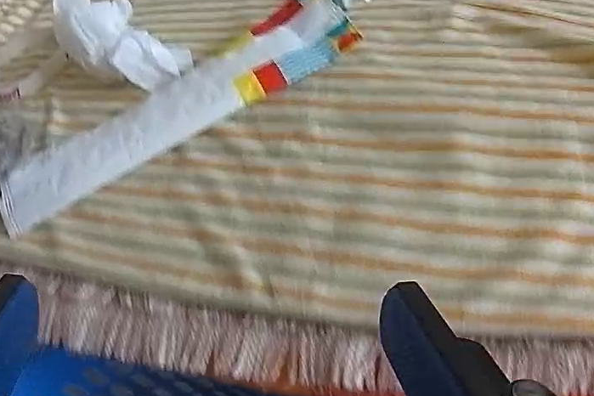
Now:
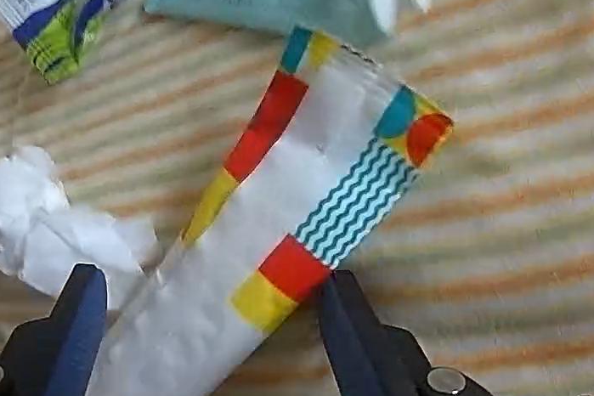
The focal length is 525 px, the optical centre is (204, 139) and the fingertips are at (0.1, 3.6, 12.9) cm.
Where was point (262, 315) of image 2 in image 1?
[246, 93]
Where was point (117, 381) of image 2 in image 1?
[147, 112]
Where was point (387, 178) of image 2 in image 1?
[325, 54]
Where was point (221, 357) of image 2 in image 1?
[217, 107]
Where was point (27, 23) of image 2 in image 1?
out of view
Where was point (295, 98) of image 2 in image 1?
[295, 10]
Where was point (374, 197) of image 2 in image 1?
[317, 60]
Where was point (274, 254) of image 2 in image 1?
[263, 68]
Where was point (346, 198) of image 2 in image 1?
[304, 56]
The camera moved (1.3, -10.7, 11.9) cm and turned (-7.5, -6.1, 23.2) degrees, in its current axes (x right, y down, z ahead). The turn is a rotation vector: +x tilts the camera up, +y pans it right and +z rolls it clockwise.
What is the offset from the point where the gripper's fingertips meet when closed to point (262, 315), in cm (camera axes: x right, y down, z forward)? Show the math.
Match in image 1: (246, 93)
Lens distortion: small
Corrected for the turn = (246, 93) rotated by (7.5, 6.1, -23.2) degrees = (267, -1)
Parallax in y = -1 - 315 = -316 px
Pixels from centre = -1 - 139 = -140 px
Depth = (focal length * move down - pixels from centre * move ahead) / parallax = (525 * (-10.7) - (-140) * 11.9) / (-316) = (-5617.5 - (-1666)) / (-316) = -3951.5 / (-316) = 12.5 cm
Right of the camera: about 1.4 cm
Down from the camera: about 4.4 cm
From the fingertips = (right, down, depth) - fingertips = (1.4, 4.4, 12.5) - (0.1, 3.6, 12.9) = (1.3, 0.8, -0.4) cm
Would closing now pinch that exact spot? yes
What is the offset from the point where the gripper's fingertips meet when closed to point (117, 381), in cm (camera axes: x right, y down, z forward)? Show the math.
Match in image 1: (147, 112)
Lens distortion: large, but it has little effect on this depth
Corrected for the turn = (147, 112) rotated by (7.5, 6.1, -23.2) degrees = (181, 58)
Parallax in y = 58 - 381 = -323 px
Pixels from centre = 58 - 139 = -81 px
Depth = (focal length * move down - pixels from centre * move ahead) / parallax = (525 * (-10.7) - (-81) * 11.9) / (-323) = (-5617.5 - (-963.9)) / (-323) = -4653.6 / (-323) = 14.4 cm
Right of the camera: about -2.6 cm
Down from the camera: about 7.3 cm
From the fingertips = (right, down, depth) - fingertips = (-2.6, 7.3, 14.4) - (0.1, 3.6, 12.9) = (-2.7, 3.7, 1.5) cm
Would closing now pinch that exact spot? no
